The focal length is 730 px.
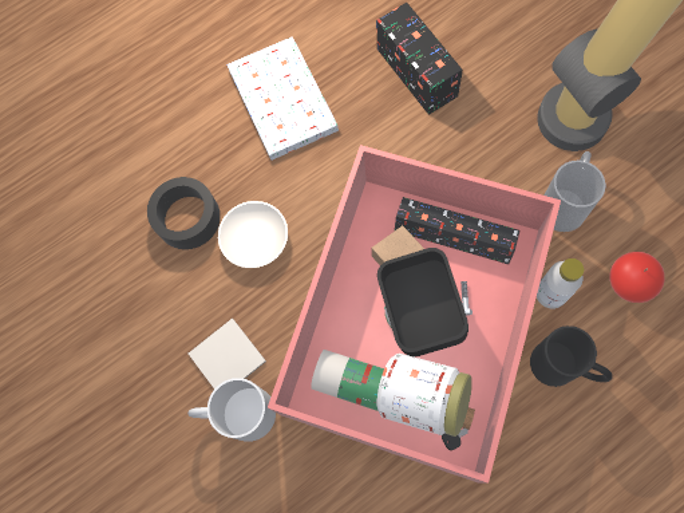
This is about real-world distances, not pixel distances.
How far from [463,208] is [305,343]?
0.331 m

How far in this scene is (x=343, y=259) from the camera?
3.776ft

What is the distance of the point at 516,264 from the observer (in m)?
1.131

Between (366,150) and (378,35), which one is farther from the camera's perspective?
(378,35)

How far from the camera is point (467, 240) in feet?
3.615

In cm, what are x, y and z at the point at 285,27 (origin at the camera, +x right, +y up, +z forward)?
(-10.0, 40.7, 128.5)

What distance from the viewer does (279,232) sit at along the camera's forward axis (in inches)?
45.76

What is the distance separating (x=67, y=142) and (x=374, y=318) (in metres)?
0.607

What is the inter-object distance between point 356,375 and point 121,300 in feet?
1.315

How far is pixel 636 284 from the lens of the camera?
104.8 centimetres

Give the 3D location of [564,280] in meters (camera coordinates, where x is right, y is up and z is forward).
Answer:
(0.304, -0.033, 1.000)

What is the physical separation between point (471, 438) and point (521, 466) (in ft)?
0.257

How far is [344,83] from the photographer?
124.4 cm

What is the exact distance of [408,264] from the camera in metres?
1.049

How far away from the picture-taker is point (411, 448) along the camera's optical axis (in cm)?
106.2

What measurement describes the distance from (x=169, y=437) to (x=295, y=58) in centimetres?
64.9

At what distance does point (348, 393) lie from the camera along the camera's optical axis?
1.039 metres

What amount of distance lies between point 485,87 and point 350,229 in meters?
0.339

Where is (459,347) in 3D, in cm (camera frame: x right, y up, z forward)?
(17.7, -13.6, 109.9)

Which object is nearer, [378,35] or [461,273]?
[461,273]
